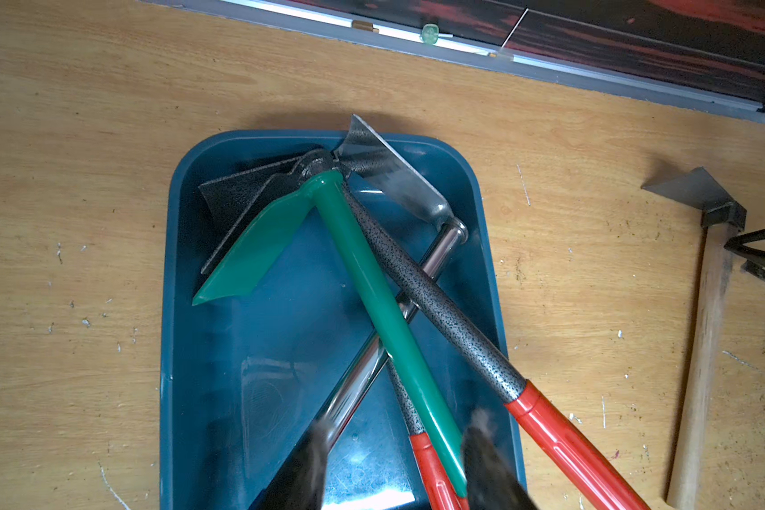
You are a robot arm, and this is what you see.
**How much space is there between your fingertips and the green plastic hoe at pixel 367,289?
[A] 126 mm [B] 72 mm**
A

